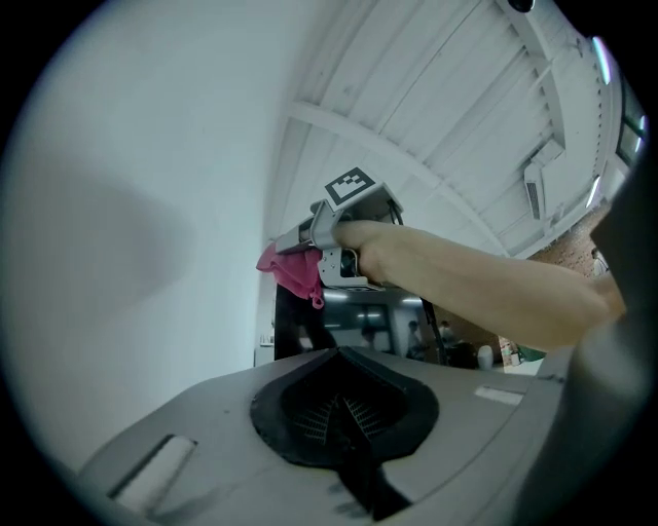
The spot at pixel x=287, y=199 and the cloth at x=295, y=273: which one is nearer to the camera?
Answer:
the cloth at x=295, y=273
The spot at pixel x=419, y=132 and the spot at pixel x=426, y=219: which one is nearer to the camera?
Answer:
the spot at pixel x=419, y=132
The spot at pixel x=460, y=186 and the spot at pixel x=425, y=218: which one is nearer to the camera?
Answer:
the spot at pixel x=460, y=186
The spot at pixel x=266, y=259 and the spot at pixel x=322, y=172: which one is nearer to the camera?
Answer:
the spot at pixel x=266, y=259
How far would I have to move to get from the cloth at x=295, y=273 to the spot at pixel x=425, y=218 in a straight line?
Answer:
2.28 meters
